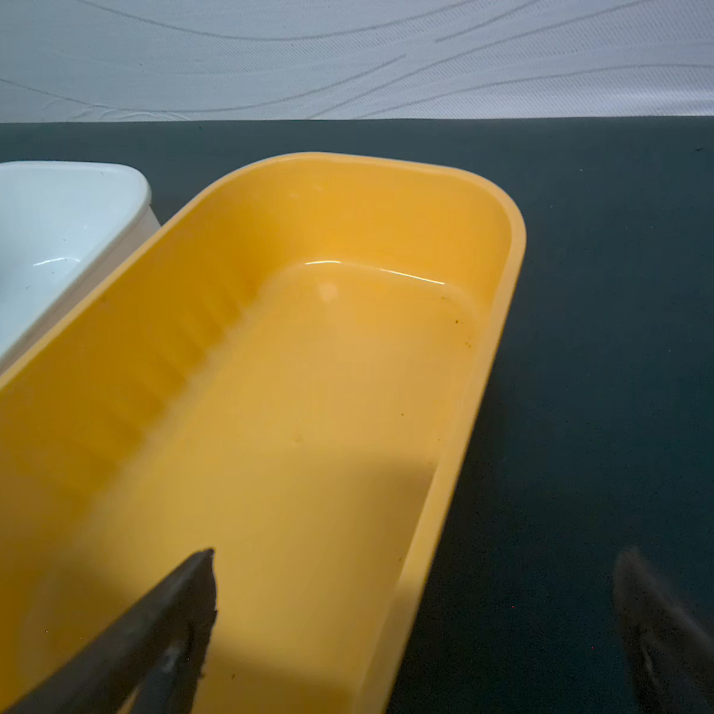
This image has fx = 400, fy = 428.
[request] Looking at the gripper, is the yellow tray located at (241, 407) off to its left or its right?
[reply] left
[request] Please estimate how far the yellow tray lies ahead of the gripper tips along its pointing axis. [centimeters]
[reply] 10.5 cm
